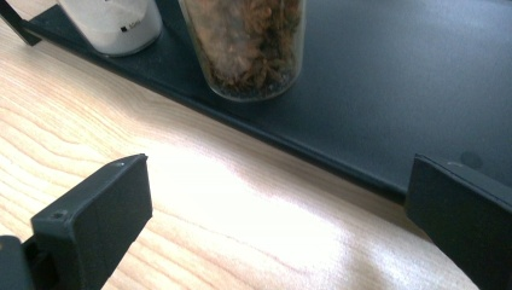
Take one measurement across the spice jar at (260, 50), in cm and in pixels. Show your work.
Physical size ≈ 6.0 cm
Opposite edges: (196, 50), (301, 50)
Size in pixels = 301 − 196 = 105 px
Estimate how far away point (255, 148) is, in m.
0.155
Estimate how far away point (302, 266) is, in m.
0.119
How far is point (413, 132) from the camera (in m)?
0.139
